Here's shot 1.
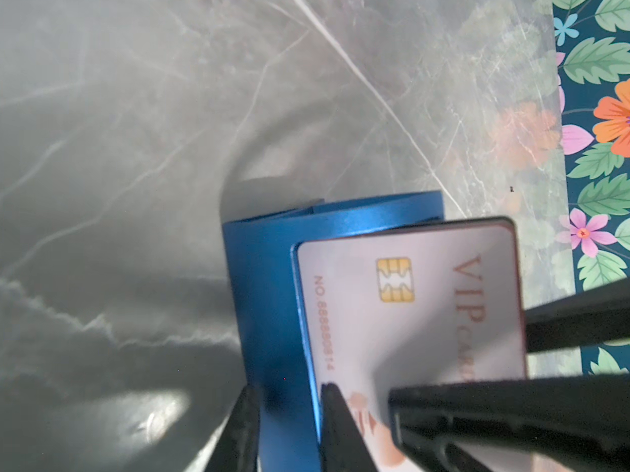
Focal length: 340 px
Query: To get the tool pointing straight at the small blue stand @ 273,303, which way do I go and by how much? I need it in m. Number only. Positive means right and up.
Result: -0.004, 0.026
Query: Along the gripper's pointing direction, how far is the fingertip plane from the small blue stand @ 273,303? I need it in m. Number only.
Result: 0.009
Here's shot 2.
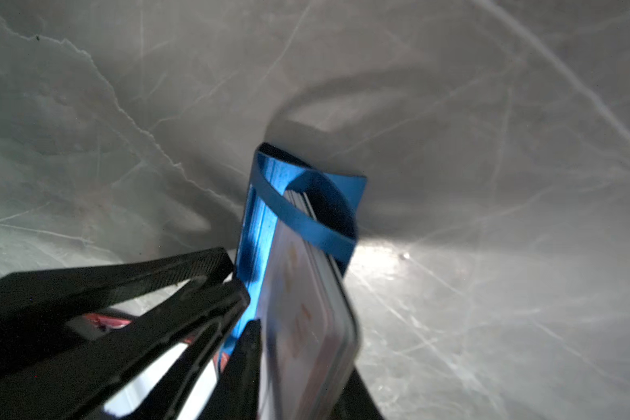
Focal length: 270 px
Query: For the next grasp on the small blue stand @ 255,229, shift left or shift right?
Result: left
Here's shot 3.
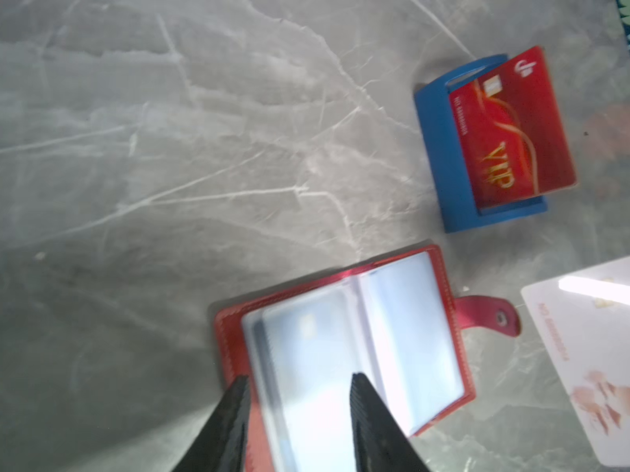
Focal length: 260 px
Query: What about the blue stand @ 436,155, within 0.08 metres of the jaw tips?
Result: No.
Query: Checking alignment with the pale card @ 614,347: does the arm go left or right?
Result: right
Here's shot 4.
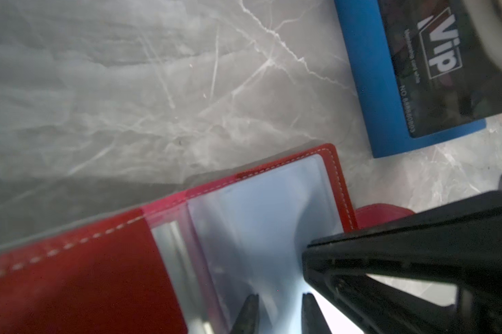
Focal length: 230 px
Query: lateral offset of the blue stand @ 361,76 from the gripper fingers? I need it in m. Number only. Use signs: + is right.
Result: 0.050
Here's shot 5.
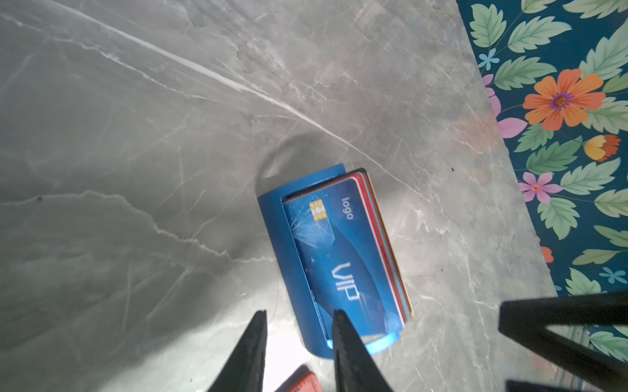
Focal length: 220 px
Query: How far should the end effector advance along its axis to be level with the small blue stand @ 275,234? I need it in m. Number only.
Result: 0.060
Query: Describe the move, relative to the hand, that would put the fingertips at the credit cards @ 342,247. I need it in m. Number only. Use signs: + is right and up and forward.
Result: 0.026, 0.004, 0.043
